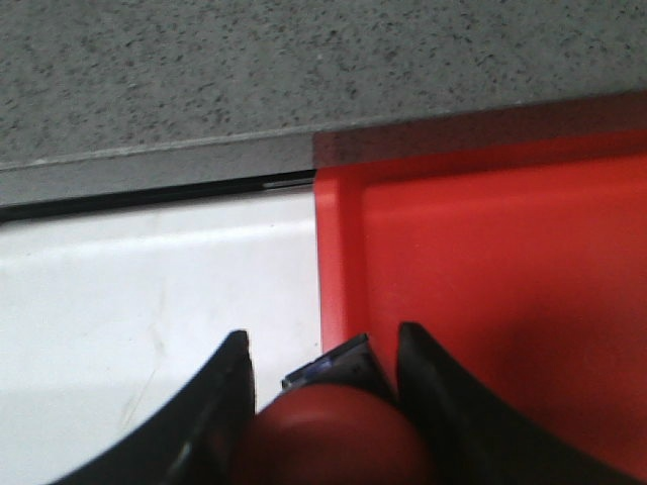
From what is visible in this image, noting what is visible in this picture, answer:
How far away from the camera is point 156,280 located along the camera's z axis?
0.30 m

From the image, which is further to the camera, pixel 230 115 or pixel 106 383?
pixel 106 383

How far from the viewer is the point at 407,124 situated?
205 mm

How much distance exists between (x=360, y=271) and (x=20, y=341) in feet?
0.69

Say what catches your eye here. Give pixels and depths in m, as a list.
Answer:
- red button (330, 445): 0.090 m
- red tray (485, 282): 0.271 m

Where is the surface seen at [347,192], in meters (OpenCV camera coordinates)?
(0.015, -0.021, 0.275)

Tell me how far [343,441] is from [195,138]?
15.7 centimetres

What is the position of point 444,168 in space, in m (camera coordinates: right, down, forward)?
(0.067, -0.034, 0.271)

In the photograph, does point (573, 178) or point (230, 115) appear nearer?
point (230, 115)

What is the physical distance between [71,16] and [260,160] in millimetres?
116

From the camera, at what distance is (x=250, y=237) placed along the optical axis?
11.78 inches

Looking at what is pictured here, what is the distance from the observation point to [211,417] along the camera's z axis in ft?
0.26

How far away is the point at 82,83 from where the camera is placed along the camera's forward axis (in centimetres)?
23.0

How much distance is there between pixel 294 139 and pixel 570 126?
0.12m

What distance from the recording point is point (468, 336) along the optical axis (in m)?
0.27

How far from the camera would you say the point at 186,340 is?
28.8 centimetres

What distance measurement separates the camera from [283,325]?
0.28 m

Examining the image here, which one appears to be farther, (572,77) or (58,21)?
(58,21)
